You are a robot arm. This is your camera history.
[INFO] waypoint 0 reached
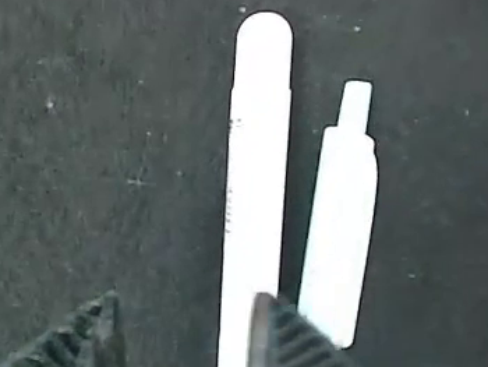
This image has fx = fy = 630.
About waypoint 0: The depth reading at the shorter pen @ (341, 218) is fourteen centimetres.
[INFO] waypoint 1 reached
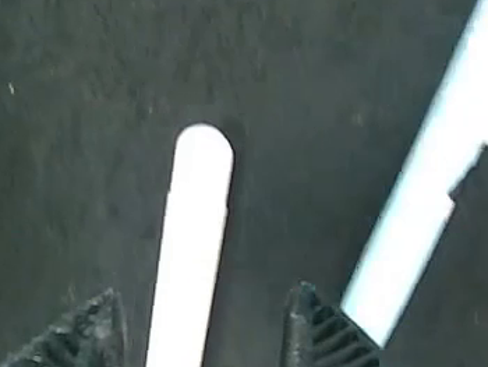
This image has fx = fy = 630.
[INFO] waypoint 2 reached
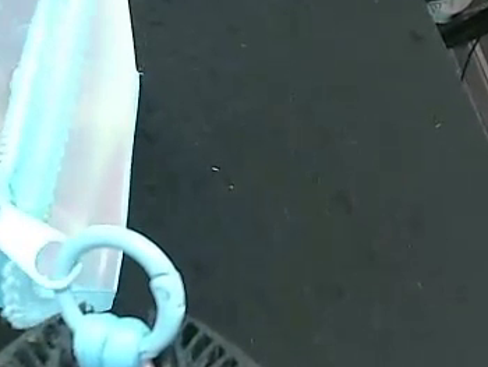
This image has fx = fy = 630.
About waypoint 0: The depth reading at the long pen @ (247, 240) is fourteen centimetres.
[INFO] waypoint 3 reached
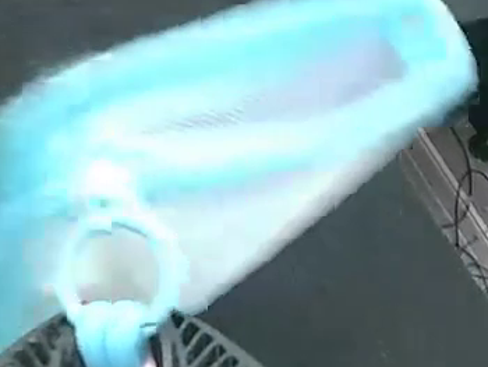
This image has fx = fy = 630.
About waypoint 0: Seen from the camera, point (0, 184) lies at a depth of fourteen centimetres.
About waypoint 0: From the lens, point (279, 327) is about twelve centimetres away.
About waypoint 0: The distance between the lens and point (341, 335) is fifteen centimetres.
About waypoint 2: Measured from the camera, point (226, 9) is thirty-nine centimetres away.
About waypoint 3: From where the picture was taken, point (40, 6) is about thirty-eight centimetres away.
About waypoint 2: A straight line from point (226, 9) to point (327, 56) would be seven centimetres long.
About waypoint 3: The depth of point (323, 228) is forty-two centimetres.
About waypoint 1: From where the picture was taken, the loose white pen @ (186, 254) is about fourteen centimetres away.
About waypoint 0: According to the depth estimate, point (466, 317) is fifteen centimetres from the camera.
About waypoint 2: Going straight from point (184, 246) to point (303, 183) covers nine centimetres.
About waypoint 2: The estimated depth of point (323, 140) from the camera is forty centimetres.
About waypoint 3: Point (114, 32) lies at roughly forty centimetres from the camera.
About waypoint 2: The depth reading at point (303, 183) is thirty-eight centimetres.
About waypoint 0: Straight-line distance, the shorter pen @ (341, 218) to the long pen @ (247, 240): two centimetres.
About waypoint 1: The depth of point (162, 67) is fourteen centimetres.
